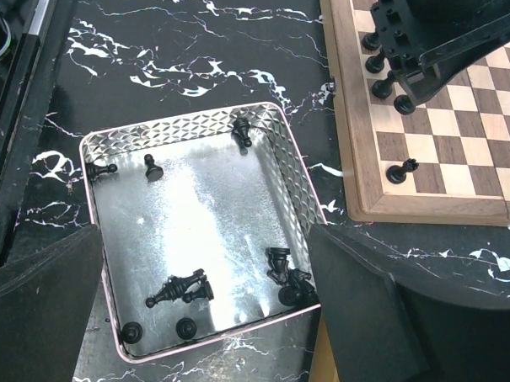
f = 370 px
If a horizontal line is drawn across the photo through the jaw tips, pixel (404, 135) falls above it.
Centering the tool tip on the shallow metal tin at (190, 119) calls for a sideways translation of 1.3 centimetres left.
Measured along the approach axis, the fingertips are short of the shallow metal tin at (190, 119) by 16.1 centimetres.
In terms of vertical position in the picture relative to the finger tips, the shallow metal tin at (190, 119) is further up.
